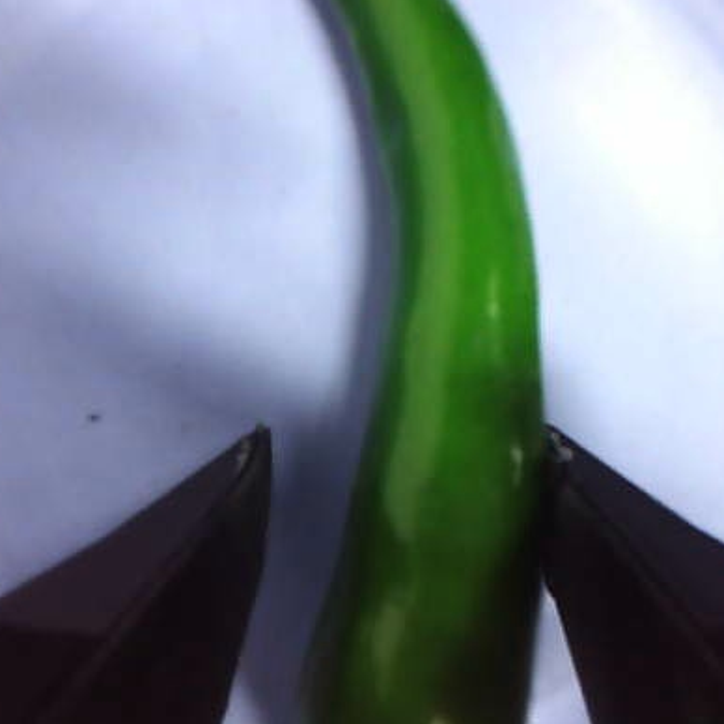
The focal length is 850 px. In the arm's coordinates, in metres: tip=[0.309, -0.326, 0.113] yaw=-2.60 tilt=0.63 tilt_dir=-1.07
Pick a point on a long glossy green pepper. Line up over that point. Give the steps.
Long glossy green pepper: at (420, 648)
Going straight down, the gripper lands at: (403, 456)
Gap right in the image ≈ 0.002 m
Gap up in the image ≈ -0.026 m
Image right, in the arm's axes = (cos(yaw), sin(yaw)) = (cos(-2.60), sin(-2.60)) = (-0.857, -0.516)
Image up, in the arm's axes = (-sin(yaw), cos(yaw)) = (0.516, -0.857)
Move = gap right × image right + gap up × image up = 0.002 × (-0.857, -0.516) + (-0.026) × (0.516, -0.857) = (-0.015, 0.021) m
Target = tip + move = (0.309, -0.326) + (-0.015, 0.021) = (0.294, -0.305) m
Distance to move = √((-0.015)² + 0.021²) = 0.026 m
Lined up before the move (within 0.02 m)? 0.026 ≥ 0.02, so no
